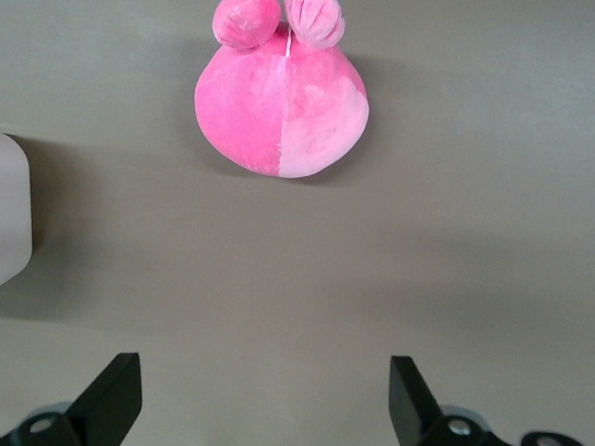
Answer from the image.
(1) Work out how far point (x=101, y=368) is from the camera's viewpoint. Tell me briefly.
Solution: Seen from the camera, point (x=101, y=368) lies at a depth of 625 mm.
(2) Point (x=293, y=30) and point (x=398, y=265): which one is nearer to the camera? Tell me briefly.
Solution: Comparing point (x=293, y=30) and point (x=398, y=265), the smaller distance from the camera belongs to point (x=293, y=30).
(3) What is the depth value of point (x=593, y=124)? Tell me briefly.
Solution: The distance between the lens and point (x=593, y=124) is 523 mm.
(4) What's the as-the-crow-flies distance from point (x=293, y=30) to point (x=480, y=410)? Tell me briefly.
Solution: The segment joining point (x=293, y=30) and point (x=480, y=410) has a length of 585 mm.
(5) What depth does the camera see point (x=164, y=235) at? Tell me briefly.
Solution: From the lens, point (x=164, y=235) is about 572 mm away.
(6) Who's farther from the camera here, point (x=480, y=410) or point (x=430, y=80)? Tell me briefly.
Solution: From the camera's viewpoint, the farther of point (x=480, y=410) and point (x=430, y=80) is point (x=480, y=410).
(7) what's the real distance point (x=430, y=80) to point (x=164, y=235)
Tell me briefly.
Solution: Point (x=164, y=235) lies at a distance from point (x=430, y=80) of about 398 mm.
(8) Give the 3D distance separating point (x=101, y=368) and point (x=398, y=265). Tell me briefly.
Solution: Measured point to point, point (x=101, y=368) and point (x=398, y=265) are 457 mm apart.
